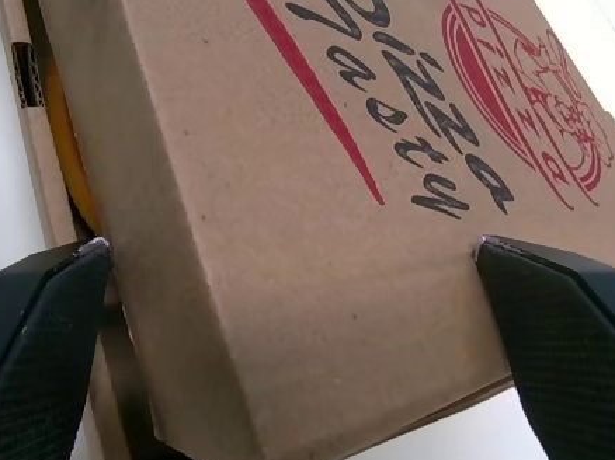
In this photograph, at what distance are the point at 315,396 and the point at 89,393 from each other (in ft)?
0.166

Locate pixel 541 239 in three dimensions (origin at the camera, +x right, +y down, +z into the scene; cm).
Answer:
(5.1, 0.2, 12.7)

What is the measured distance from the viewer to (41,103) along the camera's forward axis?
115 millimetres

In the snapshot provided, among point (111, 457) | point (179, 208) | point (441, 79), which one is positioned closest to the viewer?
point (179, 208)

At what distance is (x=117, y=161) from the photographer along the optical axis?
0.087m

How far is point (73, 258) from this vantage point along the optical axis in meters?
0.084

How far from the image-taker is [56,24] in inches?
4.07

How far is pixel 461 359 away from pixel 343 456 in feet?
0.090

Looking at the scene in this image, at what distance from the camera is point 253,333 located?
0.070m

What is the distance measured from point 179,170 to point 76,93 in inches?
1.51

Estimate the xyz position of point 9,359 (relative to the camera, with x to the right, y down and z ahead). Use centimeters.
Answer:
(-3.4, 1.5, 6.0)

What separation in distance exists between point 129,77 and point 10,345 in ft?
0.138

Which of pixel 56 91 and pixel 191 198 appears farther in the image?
pixel 56 91

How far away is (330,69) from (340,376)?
60 millimetres

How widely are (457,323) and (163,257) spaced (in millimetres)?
50

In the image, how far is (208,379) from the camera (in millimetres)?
72

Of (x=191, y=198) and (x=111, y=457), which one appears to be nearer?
(x=191, y=198)

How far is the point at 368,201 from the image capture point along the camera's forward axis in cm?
9.7

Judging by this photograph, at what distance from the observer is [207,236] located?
0.245 ft

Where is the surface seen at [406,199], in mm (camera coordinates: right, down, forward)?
(17, -5, 103)

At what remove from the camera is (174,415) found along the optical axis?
3.15 inches

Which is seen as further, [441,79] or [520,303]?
[441,79]

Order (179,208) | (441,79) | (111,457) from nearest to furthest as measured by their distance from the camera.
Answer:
1. (179,208)
2. (111,457)
3. (441,79)
